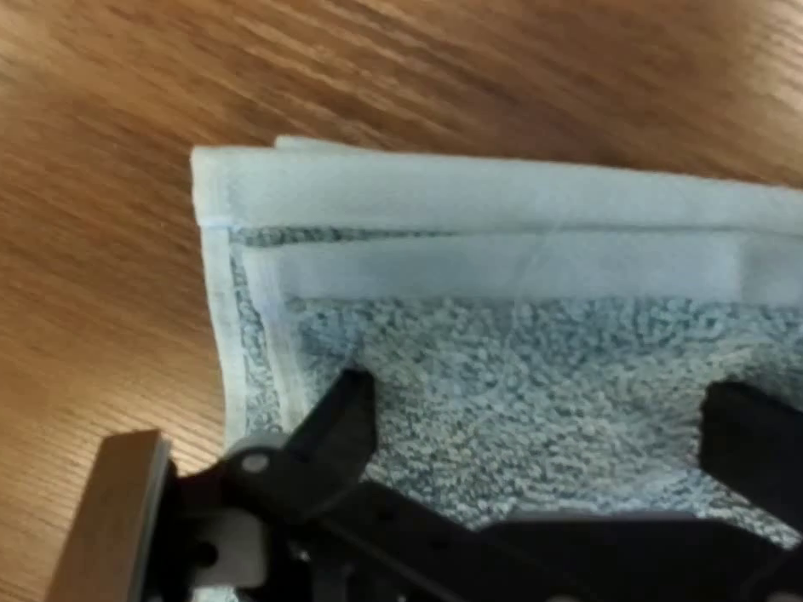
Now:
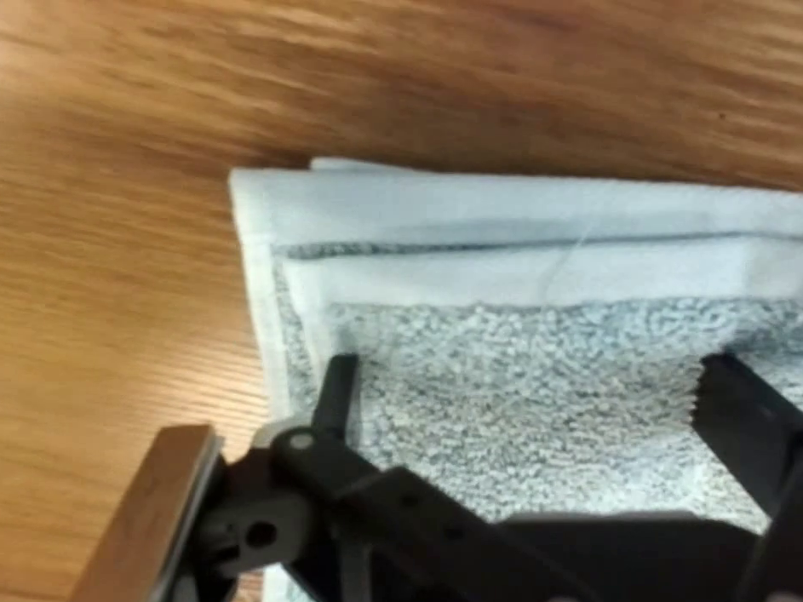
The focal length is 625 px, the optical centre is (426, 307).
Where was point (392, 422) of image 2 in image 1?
hidden
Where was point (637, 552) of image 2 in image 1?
on the gripper
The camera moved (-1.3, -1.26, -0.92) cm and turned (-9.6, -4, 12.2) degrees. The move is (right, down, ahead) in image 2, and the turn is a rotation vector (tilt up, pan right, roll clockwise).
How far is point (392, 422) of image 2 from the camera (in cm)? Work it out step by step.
Same point in image 1: hidden, so can't triangulate
Estimated depth ≈ 16.4 cm
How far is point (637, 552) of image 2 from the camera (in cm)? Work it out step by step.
Same point in image 1: it moves with the camera, so can't triangulate
Estimated depth ≈ 8.9 cm
